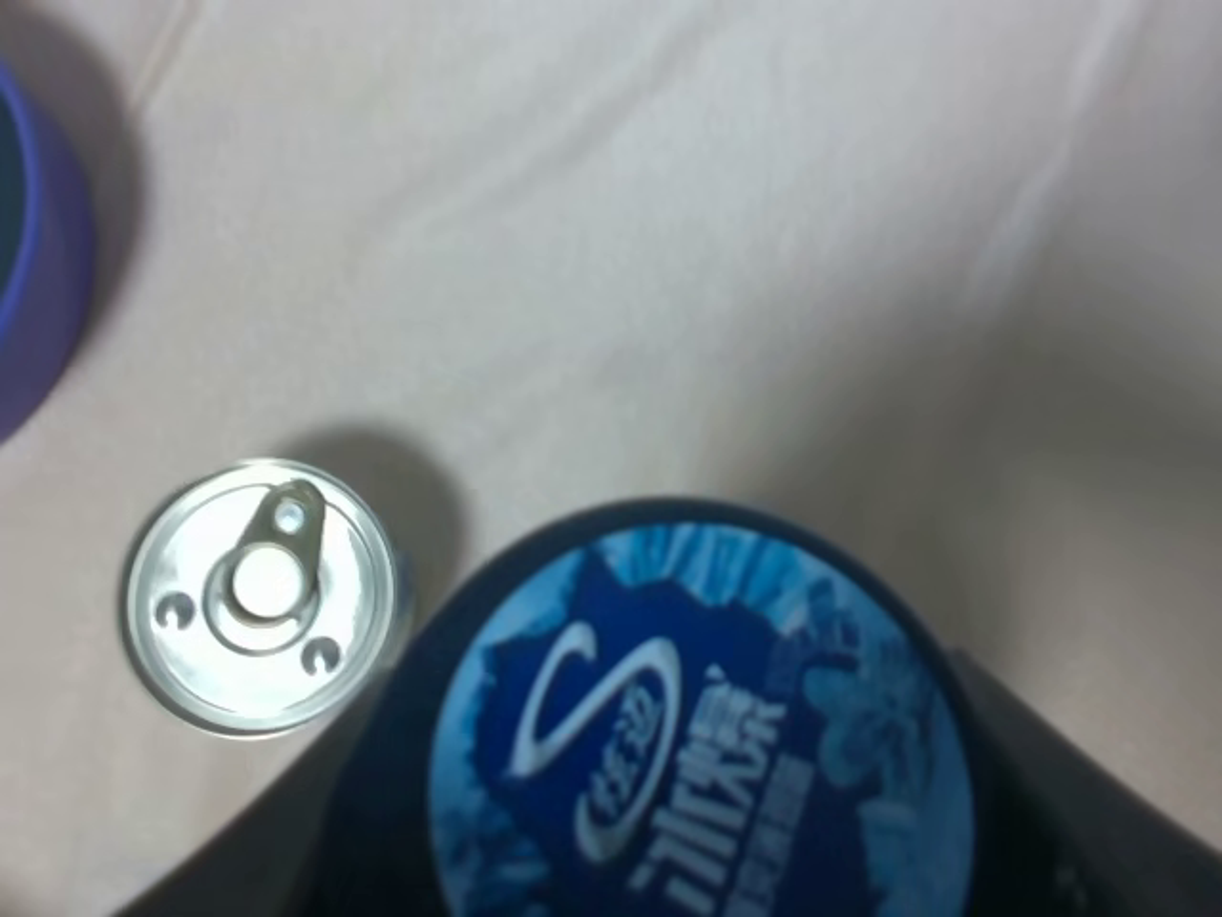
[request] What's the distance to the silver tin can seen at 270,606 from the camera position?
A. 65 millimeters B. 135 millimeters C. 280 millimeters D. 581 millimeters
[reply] C
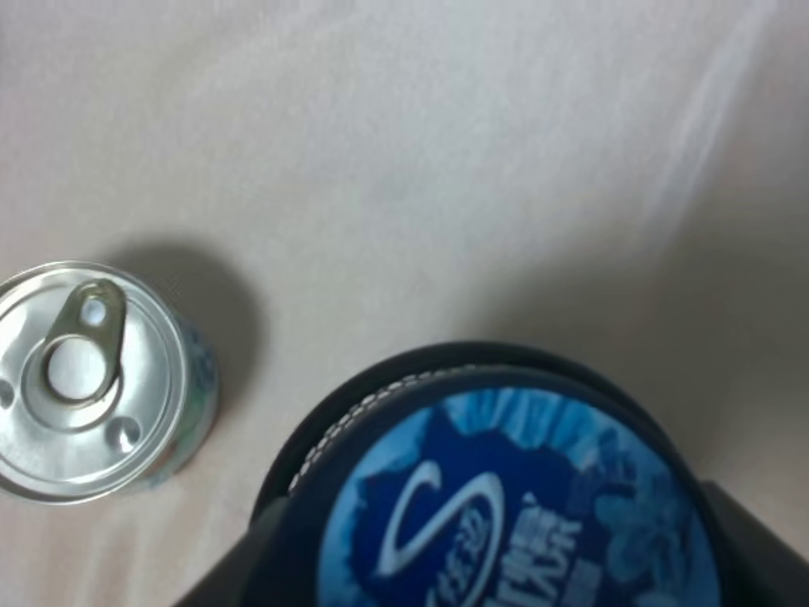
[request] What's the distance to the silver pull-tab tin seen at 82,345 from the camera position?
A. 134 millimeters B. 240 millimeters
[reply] B
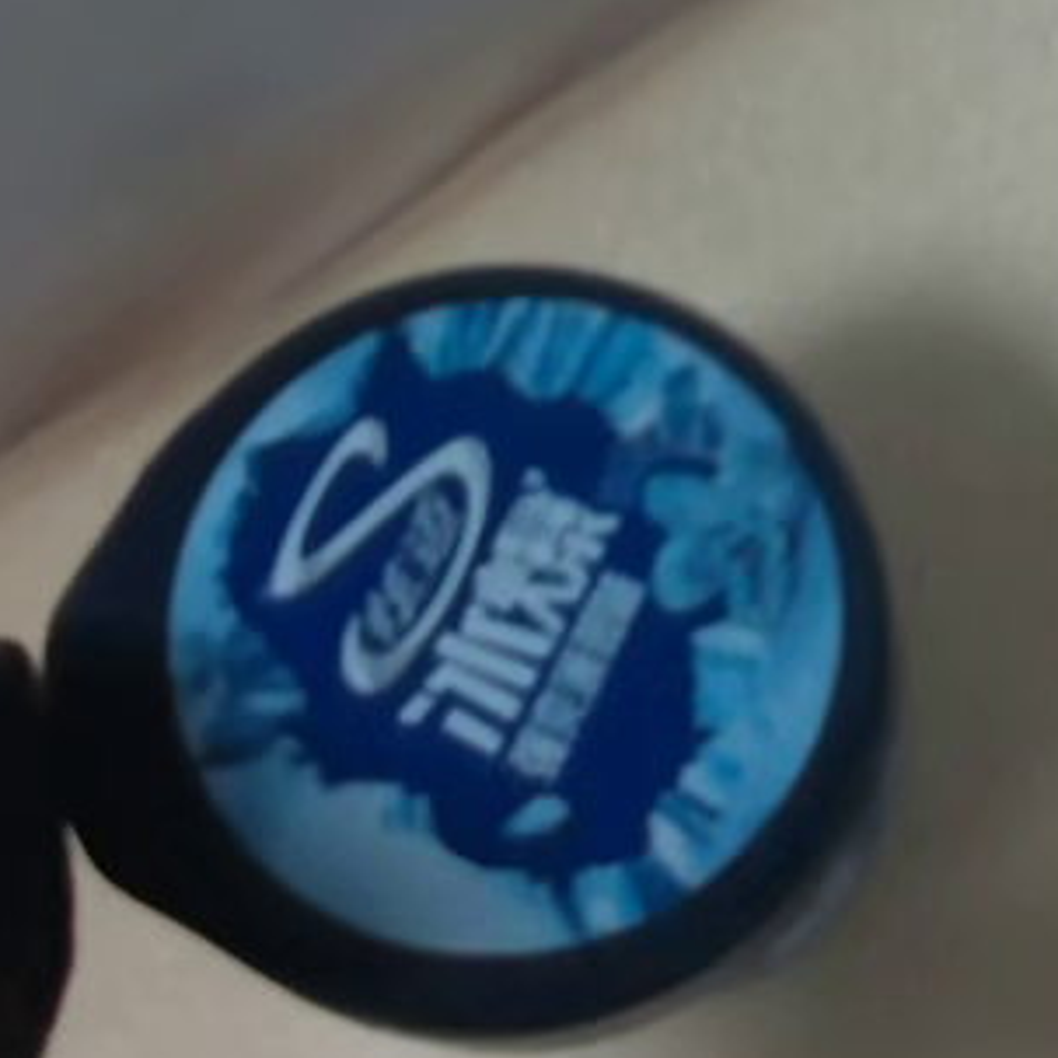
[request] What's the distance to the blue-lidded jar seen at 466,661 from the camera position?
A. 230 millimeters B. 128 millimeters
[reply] B
